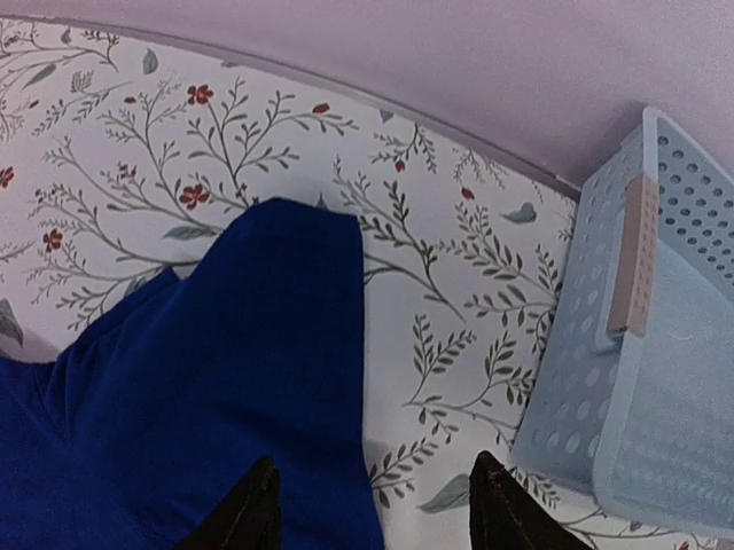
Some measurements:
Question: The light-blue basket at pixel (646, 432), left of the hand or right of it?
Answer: right

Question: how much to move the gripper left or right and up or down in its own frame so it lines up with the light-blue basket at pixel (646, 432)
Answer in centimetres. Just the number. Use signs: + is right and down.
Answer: 18.2, 9.2

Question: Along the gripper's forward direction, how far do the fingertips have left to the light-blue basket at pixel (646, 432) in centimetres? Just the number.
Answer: 7.1

